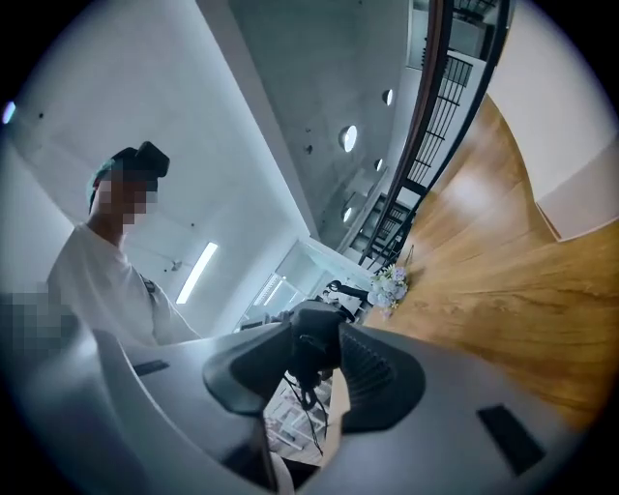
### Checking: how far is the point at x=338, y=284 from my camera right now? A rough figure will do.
190 cm

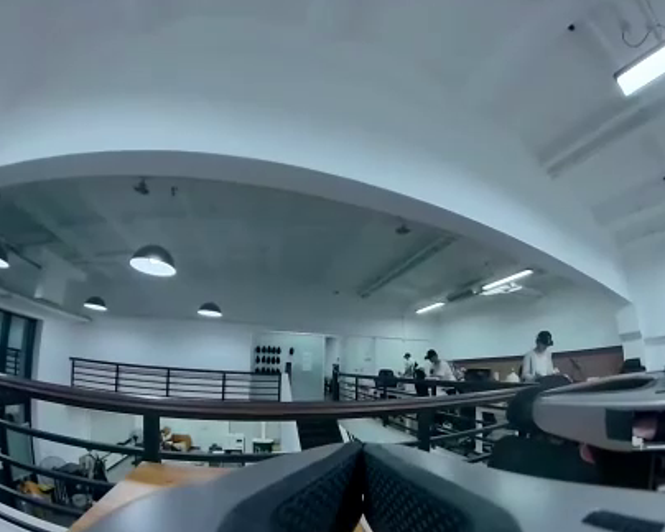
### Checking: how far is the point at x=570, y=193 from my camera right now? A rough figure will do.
235 cm

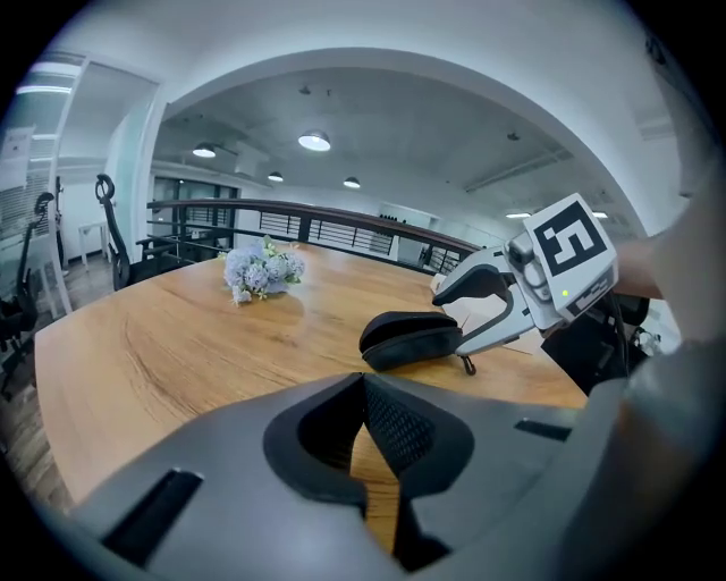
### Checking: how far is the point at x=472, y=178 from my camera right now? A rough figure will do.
386 cm

